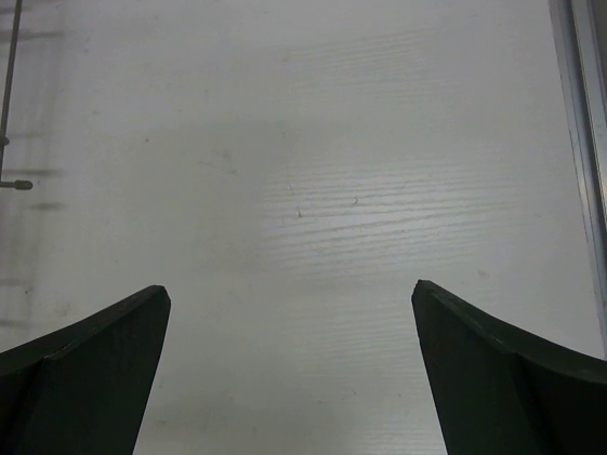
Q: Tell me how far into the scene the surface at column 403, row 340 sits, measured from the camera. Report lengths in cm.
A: The camera is 26.6 centimeters from the surface at column 403, row 340.
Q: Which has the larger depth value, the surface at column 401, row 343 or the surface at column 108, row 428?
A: The surface at column 401, row 343 sits farther back.
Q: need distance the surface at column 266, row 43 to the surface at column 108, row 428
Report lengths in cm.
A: It's about 27.4 centimeters.
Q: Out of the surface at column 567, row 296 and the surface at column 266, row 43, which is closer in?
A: Should be the surface at column 567, row 296.
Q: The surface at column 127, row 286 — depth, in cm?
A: Roughly 29.3 centimeters.
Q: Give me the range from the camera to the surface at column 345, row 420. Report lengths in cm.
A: The camera is 26.3 centimeters from the surface at column 345, row 420.
